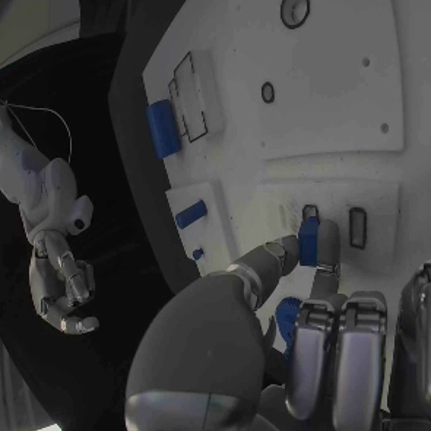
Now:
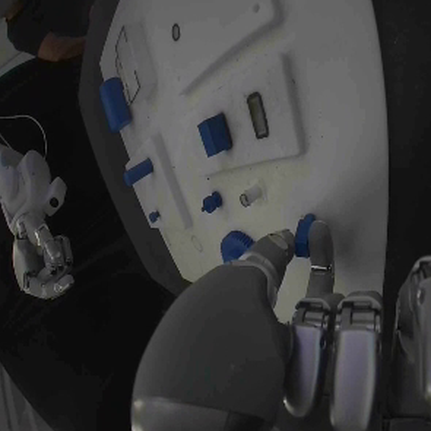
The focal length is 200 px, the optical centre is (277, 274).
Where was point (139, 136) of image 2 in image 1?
[189, 170]
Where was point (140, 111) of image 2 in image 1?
[195, 147]
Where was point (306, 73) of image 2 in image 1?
[412, 208]
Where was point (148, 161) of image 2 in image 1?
[201, 204]
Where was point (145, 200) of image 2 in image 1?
[187, 236]
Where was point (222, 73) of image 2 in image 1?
[319, 163]
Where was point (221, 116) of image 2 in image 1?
[315, 210]
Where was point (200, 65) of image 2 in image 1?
[297, 146]
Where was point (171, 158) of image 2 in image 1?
[230, 210]
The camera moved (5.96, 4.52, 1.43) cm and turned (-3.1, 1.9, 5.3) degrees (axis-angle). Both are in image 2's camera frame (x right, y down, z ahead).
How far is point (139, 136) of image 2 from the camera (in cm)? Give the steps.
Match in image 1: (189, 170)
Lens distortion: too large to triangulate
Estimated depth ≈ 22.3 cm
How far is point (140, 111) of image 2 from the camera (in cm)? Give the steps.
Match in image 1: (195, 147)
Lens distortion: too large to triangulate
Estimated depth ≈ 19.2 cm
